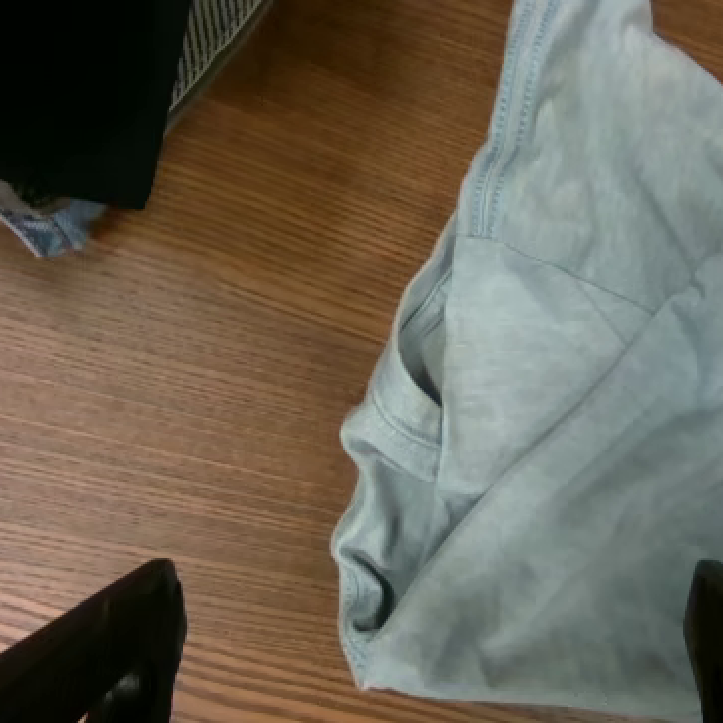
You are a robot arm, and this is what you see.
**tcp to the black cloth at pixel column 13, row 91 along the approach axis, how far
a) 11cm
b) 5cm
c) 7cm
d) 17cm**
b)

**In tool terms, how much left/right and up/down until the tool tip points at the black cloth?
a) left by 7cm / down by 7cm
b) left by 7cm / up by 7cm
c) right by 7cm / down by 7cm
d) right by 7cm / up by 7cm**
b)

